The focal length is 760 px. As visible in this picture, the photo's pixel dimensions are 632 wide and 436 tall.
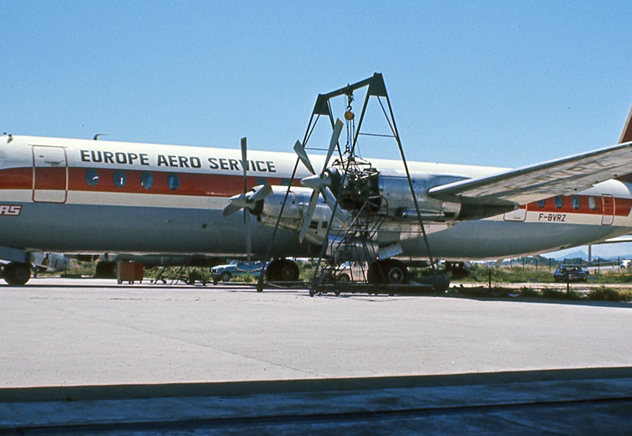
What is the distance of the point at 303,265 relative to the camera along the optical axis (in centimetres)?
5989

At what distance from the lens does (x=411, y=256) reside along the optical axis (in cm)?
2791

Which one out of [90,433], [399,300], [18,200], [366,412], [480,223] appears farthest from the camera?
[480,223]

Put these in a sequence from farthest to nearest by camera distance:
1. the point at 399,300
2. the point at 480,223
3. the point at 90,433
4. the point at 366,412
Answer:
the point at 480,223, the point at 399,300, the point at 366,412, the point at 90,433

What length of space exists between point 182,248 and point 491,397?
19498 mm

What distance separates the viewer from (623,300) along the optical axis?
22.7 m

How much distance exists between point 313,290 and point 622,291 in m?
13.3

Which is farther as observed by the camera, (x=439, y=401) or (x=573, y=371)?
(x=573, y=371)

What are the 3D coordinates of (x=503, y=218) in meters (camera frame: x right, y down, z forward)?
(6.86, 0.01, 28.17)

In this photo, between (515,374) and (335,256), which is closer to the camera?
(515,374)

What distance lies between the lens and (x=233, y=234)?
24668 mm

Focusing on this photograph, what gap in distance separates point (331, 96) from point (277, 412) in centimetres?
1792

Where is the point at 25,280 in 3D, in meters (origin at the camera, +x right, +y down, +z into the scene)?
(-8.71, 1.87, 22.65)

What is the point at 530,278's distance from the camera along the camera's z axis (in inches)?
2296

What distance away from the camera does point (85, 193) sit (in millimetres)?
22180

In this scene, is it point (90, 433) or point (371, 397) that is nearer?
point (90, 433)

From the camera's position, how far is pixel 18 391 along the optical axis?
510 centimetres

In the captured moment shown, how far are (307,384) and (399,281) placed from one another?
17.8 m

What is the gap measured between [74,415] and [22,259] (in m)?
19.1

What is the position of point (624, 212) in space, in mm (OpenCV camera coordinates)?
(12001, -219, 30030)

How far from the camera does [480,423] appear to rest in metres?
4.70

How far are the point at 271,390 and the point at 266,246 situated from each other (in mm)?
20205

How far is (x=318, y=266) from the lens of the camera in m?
20.0
